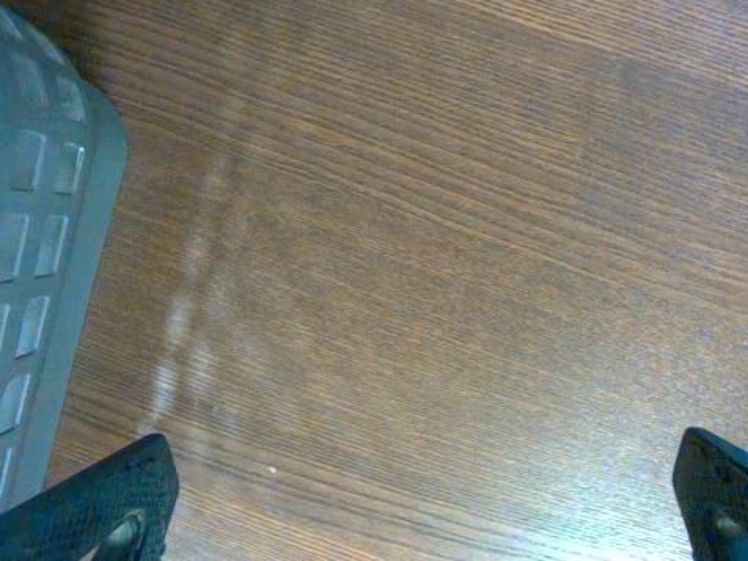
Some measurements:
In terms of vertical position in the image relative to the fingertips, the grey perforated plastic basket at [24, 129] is further up.
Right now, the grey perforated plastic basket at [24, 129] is 19.1 centimeters from the gripper tips.
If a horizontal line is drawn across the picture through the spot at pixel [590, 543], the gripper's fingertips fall above it.
